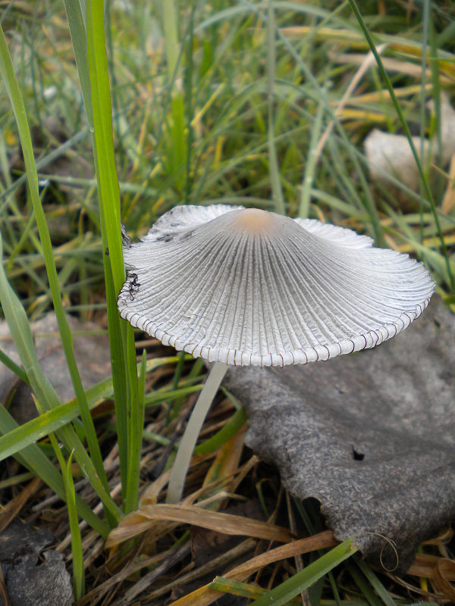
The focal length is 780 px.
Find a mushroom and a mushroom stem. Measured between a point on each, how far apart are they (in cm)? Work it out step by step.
Mushroom: at (263, 293), depth ~ 10.9 cm
Mushroom stem: at (193, 433), depth ~ 11.9 cm
Difference in the image plane ~ 2.4 cm
Depth difference = 11.9 - 10.9 = 1.0 cm
Straight-line distance = sqrt(difference in the image plane**2 + depth difference**2) = sqrt(2.4**2 + 1.0**2) = 2.6 cm
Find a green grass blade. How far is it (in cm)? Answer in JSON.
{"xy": [136, 440], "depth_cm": 11.3}
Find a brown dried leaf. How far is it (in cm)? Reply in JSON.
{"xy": [217, 521], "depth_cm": 11.7}
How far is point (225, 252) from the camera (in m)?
0.112
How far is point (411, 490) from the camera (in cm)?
11.9
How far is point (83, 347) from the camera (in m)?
0.154
